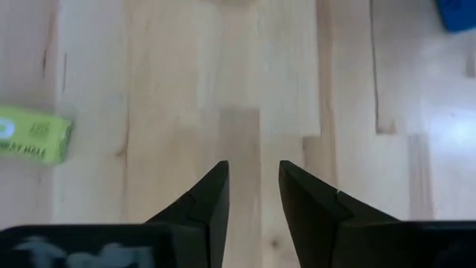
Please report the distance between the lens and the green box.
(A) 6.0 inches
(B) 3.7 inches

A

